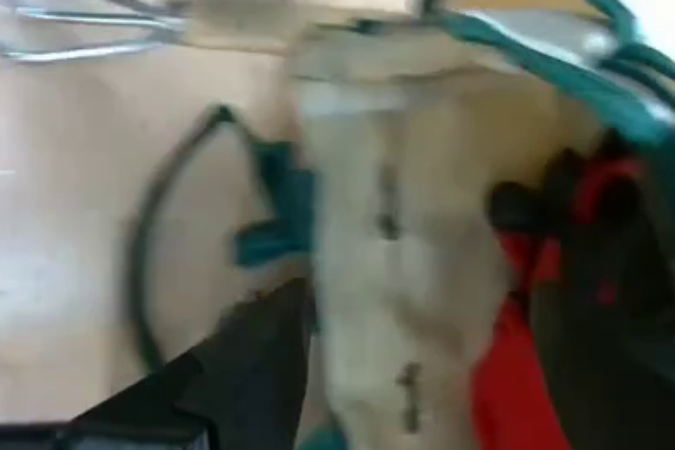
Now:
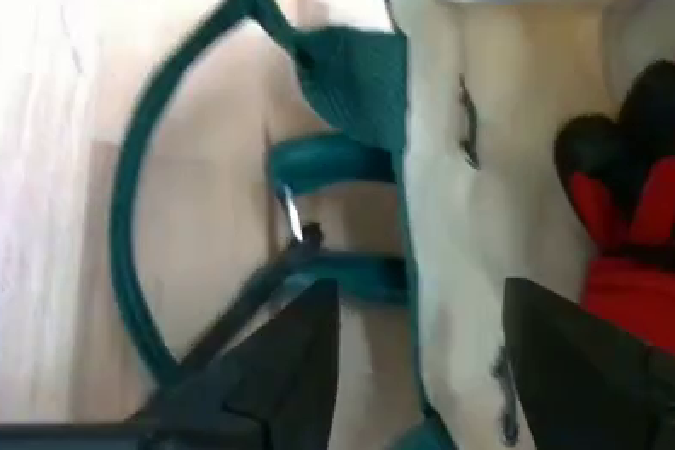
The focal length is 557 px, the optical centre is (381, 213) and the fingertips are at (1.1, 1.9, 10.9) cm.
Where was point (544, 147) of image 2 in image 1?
[472, 208]
